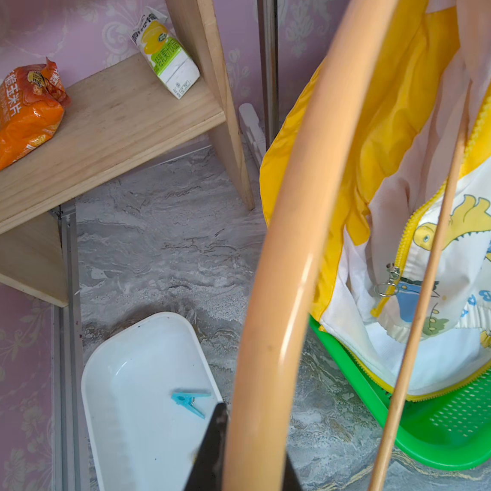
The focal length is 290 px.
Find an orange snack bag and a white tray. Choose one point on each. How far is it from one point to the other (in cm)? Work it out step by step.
Orange snack bag: pixel (26, 114), depth ≈ 35.1 cm
White tray: pixel (146, 432), depth ≈ 40.9 cm
Offset across the image ≈ 41.7 cm
Depth offset = 40.9 − 35.1 = 5.8 cm
Straight-line distance = √(offset across the image² + depth offset²) = √(41.7² + 5.8²) = 42.1 cm
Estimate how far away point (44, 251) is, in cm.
53.4
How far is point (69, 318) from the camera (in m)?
0.523
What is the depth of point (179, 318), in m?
0.413
